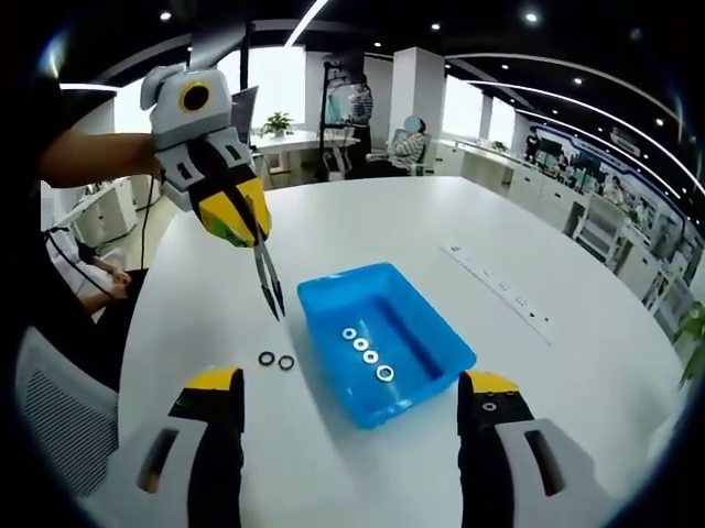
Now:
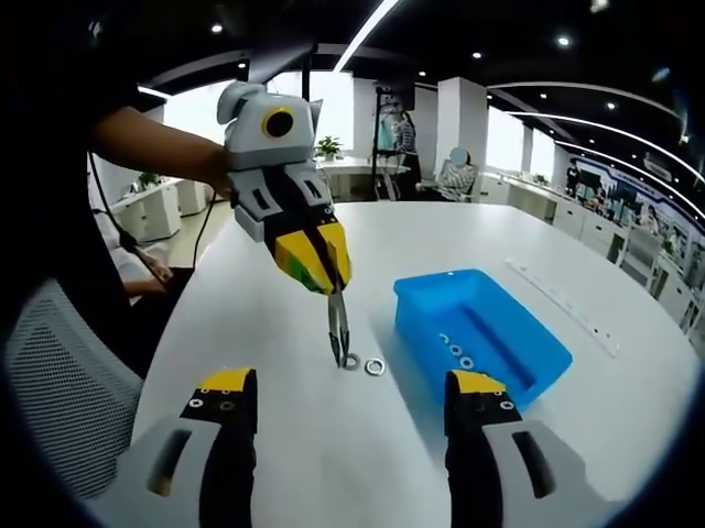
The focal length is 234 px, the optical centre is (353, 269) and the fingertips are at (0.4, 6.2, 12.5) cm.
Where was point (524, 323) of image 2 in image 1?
[430, 320]
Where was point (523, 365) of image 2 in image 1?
[432, 358]
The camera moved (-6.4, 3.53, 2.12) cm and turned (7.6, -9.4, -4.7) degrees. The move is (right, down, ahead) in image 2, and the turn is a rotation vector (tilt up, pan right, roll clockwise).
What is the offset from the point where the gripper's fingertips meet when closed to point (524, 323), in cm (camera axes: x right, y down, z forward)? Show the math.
Match in image 1: (430, 320)
Lens distortion: too large to triangulate
Depth by eye ~ 18.6 cm
Right of the camera ~ 17.5 cm
Down from the camera ~ 5.6 cm
Offset = (right, down, depth) - fingertips = (17.5, 5.6, 18.6) - (0.4, 6.2, 12.5) = (17.1, -0.6, 6.1) cm
If I closed now, would that point be between the fingertips? no
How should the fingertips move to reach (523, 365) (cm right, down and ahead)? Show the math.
Match in image 1: (432, 358)
Lens distortion: too large to triangulate
Depth by eye ~ 17.8 cm
Right of the camera ~ 17.6 cm
Down from the camera ~ 10.0 cm
Offset = (right, down, depth) - fingertips = (17.6, 10.0, 17.8) - (0.4, 6.2, 12.5) = (17.2, 3.8, 5.3) cm
If I closed now, would that point be between the fingertips? no
